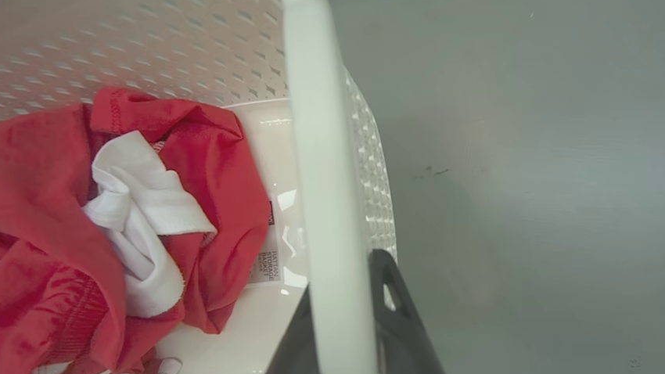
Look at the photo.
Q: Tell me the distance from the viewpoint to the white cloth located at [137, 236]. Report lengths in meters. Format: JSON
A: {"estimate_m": 0.20}
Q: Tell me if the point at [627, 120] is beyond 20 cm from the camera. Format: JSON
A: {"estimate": true}
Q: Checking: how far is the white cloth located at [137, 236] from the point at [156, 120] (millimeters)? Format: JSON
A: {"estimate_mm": 74}
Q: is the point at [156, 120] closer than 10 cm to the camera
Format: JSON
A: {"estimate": false}
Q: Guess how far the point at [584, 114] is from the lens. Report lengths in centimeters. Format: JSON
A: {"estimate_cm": 31}
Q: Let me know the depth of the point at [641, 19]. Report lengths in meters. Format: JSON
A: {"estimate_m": 0.31}
